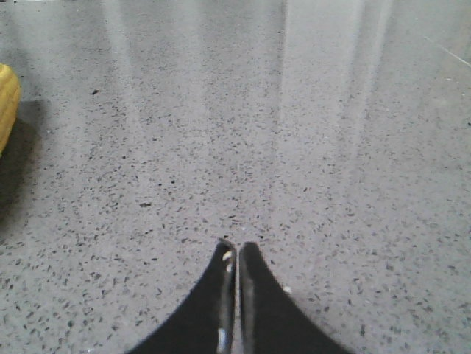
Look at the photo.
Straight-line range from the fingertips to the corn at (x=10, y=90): 209 millimetres.
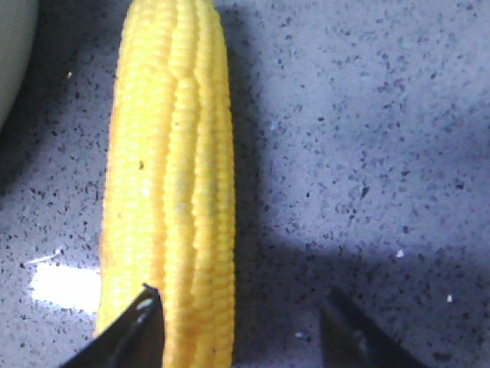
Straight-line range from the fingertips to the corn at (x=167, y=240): 35 millimetres.
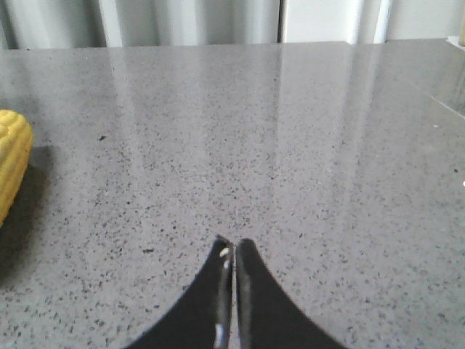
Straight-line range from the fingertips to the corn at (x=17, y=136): 201 millimetres.
